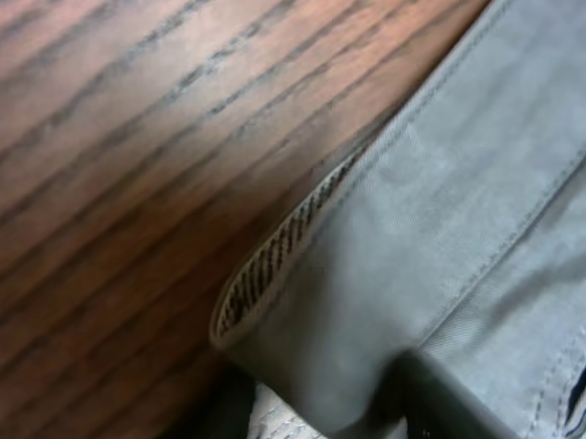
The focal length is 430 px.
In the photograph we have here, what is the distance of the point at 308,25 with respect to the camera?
9.5 cm

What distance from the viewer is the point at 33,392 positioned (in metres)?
0.093

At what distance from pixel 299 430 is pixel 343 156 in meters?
0.064

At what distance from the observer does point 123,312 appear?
94 millimetres

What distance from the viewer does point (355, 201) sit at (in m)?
0.091

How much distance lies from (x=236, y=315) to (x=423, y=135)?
0.186 ft

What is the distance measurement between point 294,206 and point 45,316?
5.5cm

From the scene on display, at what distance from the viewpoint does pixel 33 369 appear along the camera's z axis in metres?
0.092

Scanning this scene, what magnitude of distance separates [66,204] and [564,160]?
11.1 centimetres

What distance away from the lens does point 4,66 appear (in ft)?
0.279

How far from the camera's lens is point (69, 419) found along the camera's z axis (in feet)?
0.312

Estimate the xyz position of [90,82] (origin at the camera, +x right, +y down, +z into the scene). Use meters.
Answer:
(-0.040, -0.027, 0.088)

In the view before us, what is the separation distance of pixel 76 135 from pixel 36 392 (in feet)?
0.174

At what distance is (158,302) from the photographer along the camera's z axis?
96 mm

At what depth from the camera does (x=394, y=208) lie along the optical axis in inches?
3.63

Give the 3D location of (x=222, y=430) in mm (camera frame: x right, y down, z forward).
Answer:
(-10, 31, 64)

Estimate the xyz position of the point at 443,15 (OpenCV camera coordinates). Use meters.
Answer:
(0.037, -0.050, 0.101)

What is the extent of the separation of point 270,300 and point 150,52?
0.056 m
